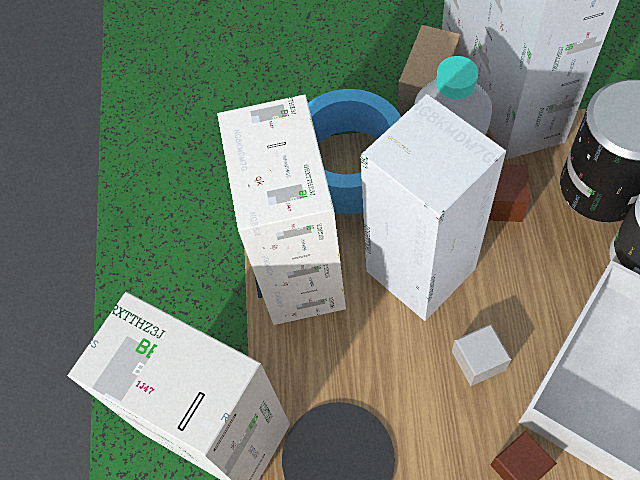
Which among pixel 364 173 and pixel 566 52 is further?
pixel 566 52

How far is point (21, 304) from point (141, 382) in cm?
118.8

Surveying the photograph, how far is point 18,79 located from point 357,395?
4.825ft

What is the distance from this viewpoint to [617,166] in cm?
59.4

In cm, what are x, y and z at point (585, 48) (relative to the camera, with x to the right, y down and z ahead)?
(20.0, -14.4, 58.9)

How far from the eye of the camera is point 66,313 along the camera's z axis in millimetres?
1537

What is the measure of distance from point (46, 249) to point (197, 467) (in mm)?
1108

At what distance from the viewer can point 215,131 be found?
0.747m

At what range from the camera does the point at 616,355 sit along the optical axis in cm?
62.1

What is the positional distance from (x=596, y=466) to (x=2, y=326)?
4.147ft

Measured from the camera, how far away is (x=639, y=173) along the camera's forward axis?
1.957ft

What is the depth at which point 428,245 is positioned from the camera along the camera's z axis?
0.525 meters

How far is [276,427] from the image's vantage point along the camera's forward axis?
22.80 inches

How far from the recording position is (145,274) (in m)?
0.686

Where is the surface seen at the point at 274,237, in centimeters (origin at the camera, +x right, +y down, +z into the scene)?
(-3.0, -0.2, 51.5)

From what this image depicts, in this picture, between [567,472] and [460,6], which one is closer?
[567,472]

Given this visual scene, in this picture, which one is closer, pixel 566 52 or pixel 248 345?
pixel 566 52

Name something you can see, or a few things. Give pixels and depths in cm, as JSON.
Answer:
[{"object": "cube", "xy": [523, 460], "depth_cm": 56.4}, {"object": "box", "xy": [427, 203], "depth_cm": 48.3}]
